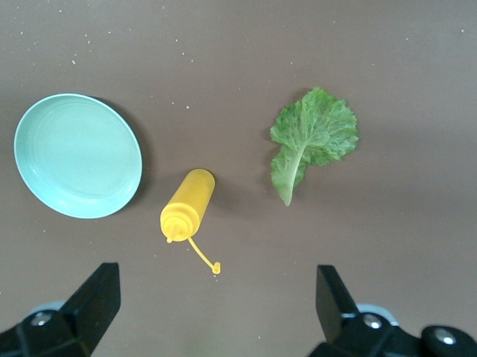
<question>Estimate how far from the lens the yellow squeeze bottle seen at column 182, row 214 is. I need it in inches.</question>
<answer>about 15.1 in</answer>
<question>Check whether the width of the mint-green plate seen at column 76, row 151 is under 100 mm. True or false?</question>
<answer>false</answer>
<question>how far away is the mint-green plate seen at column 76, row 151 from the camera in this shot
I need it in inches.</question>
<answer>about 20.6 in</answer>
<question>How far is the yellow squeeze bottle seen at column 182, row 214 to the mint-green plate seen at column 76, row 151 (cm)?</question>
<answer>about 24.7 cm</answer>
